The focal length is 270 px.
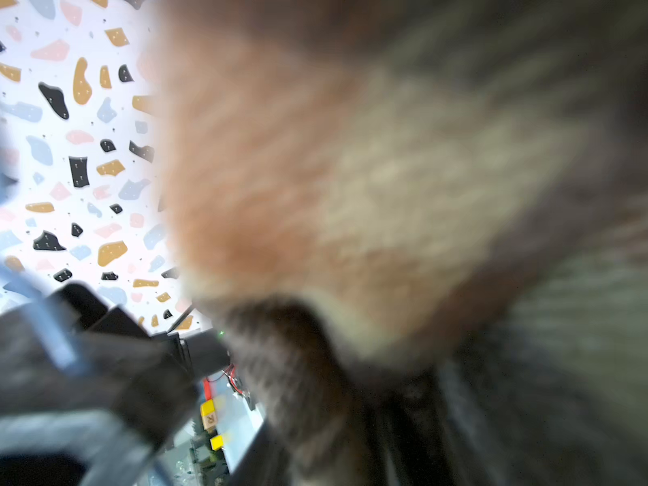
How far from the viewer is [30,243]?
0.520 metres

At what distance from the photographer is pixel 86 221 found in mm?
549

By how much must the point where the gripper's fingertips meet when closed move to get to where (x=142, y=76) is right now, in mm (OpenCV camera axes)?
(-329, -327, 407)

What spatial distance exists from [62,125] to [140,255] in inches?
10.23

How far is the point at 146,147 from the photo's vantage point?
1.806 ft

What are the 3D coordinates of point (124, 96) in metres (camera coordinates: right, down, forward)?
(-0.354, -0.243, 0.502)

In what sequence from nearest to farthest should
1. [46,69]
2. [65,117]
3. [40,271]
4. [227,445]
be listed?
[46,69], [65,117], [40,271], [227,445]

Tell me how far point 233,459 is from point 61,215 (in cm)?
61.6

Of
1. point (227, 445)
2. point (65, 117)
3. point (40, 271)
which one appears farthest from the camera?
point (227, 445)

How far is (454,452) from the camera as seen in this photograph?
53 millimetres

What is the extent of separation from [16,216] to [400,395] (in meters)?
0.700

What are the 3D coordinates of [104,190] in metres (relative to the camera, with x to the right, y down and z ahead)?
(-0.421, -0.093, 0.545)

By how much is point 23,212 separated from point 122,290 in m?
0.214

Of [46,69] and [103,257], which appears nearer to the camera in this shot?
[46,69]

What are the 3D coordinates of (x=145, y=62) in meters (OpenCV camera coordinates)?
(-0.315, -0.298, 0.498)

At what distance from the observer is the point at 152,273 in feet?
2.152

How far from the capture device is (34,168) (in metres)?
0.483

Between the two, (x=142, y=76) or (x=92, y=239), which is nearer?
(x=142, y=76)

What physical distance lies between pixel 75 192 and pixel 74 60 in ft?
0.677

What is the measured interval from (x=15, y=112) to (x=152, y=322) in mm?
456

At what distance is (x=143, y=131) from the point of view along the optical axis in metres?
0.538

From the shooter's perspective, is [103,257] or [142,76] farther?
[103,257]

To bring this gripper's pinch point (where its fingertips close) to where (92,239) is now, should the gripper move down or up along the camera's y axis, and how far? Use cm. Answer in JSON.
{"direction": "up", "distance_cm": 5.6}

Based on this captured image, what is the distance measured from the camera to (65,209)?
0.526m

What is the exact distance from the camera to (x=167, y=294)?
2.277 ft

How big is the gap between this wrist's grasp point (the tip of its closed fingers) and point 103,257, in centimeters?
67.7
